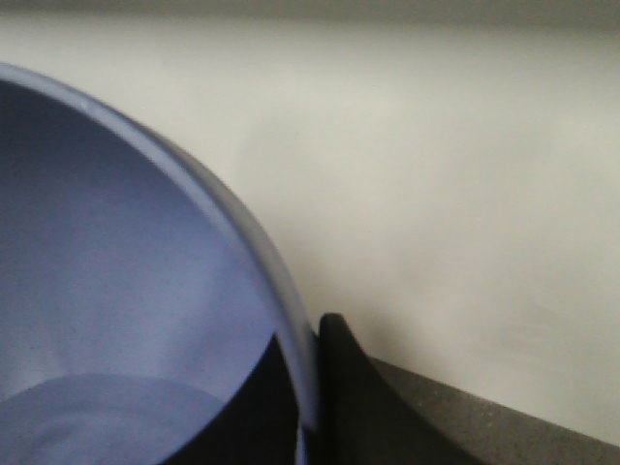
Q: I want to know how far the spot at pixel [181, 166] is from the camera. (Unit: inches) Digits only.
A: 3.8
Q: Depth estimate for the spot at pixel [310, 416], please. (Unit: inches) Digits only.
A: 3.6
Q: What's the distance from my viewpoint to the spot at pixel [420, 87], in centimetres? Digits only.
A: 28.7
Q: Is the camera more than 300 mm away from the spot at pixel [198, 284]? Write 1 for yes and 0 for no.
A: 0
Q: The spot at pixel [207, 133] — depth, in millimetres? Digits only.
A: 384
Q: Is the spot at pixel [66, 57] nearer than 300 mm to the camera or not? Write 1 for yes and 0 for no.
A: 0
